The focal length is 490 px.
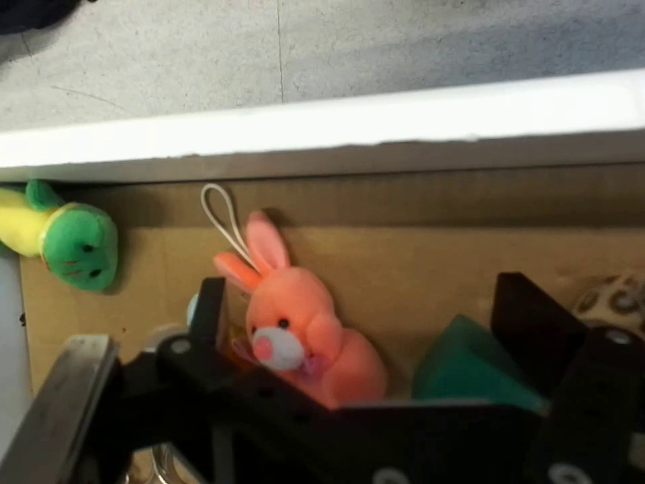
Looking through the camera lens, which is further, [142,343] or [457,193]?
[142,343]

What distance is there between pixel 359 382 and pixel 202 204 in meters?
0.098

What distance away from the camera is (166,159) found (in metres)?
0.142

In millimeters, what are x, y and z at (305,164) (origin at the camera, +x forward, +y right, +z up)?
(156, -6, 25)

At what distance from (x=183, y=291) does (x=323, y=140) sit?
12.7 centimetres

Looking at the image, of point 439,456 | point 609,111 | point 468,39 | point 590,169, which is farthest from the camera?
point 468,39

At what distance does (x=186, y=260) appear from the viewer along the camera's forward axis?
0.218m

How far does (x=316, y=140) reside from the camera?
12.3cm

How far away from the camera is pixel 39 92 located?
85.1 centimetres

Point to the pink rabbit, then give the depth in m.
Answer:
[319, 337], 0.177 m

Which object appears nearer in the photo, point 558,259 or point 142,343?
point 558,259

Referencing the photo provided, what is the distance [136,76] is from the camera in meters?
0.788

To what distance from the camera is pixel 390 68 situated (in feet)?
2.169

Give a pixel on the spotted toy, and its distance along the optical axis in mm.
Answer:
(627, 296), 151 mm

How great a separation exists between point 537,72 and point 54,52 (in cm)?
77.2

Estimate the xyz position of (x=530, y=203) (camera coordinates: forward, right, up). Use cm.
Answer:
(17.2, 6.9, 1.3)

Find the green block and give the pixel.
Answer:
[467, 368]

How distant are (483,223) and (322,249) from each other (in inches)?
2.36

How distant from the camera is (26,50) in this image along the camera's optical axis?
0.852 meters

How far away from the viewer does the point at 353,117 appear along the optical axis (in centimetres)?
11.9
